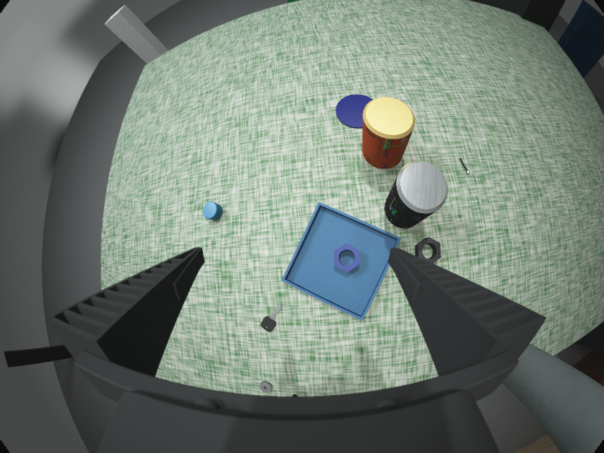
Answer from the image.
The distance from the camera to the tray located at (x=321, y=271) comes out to 365 millimeters.
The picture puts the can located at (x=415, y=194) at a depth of 237 millimeters.
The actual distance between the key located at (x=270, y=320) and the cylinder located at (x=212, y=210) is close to 224 millimeters.
